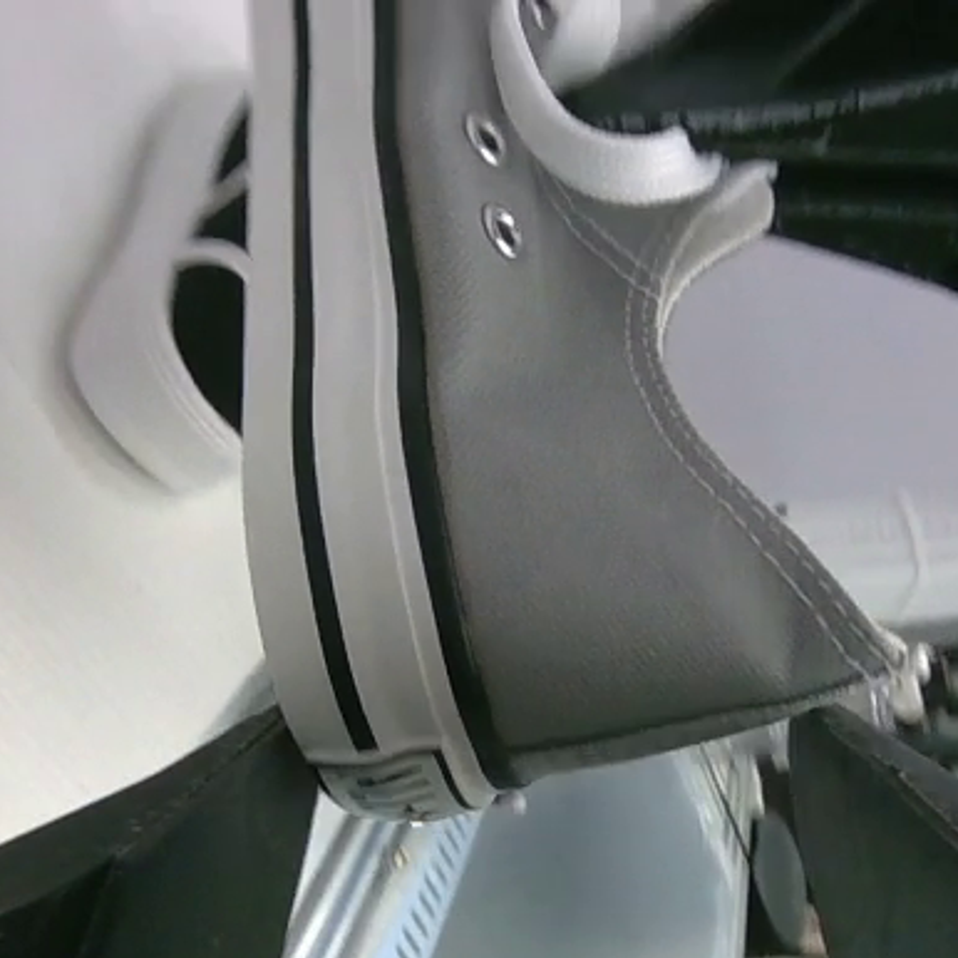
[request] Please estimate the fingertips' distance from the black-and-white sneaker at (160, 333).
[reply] about 24.6 cm
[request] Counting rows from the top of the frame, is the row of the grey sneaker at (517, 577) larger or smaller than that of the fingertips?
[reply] smaller
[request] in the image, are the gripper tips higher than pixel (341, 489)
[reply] no
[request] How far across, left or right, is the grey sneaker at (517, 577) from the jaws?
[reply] 0.4 cm left
